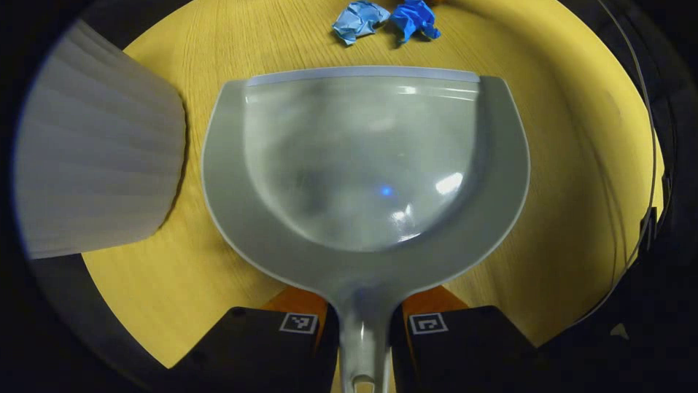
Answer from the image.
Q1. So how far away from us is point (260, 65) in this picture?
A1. It's 6 in away.

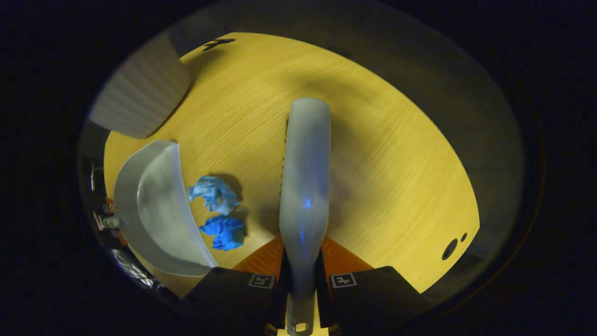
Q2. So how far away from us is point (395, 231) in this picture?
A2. It's 5 in away.

